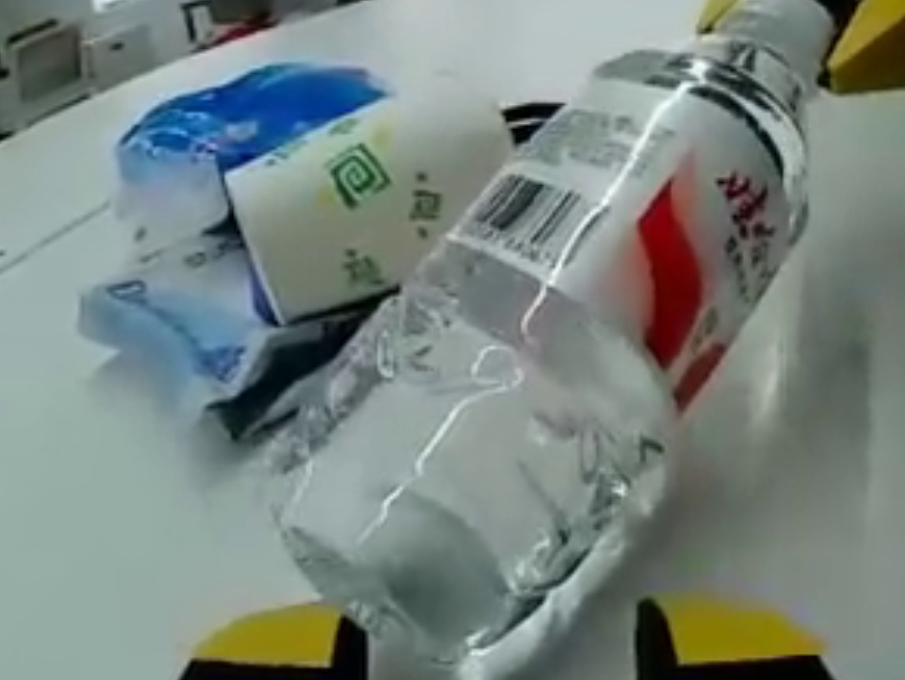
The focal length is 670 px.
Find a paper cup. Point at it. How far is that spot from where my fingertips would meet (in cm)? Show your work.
Where the fingertips would meet: at (510, 552), depth ≈ 12.4 cm
Paper cup: at (338, 210), depth ≈ 18.8 cm
Forward = object depth − fingertip depth = 18.8 − 12.4 = 6.4 cm
Right of the fingertips ≈ -5.1 cm
Down from the fingertips ≈ -7.6 cm
Distance = √(forward² + right² + down²) = √(6.4² + (-5.1)² + (-7.6)²) = 11.2 cm
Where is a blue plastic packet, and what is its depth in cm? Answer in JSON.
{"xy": [173, 160], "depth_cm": 26.0}
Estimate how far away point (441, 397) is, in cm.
10.1
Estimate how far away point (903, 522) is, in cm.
14.0
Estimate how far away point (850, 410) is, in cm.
17.6
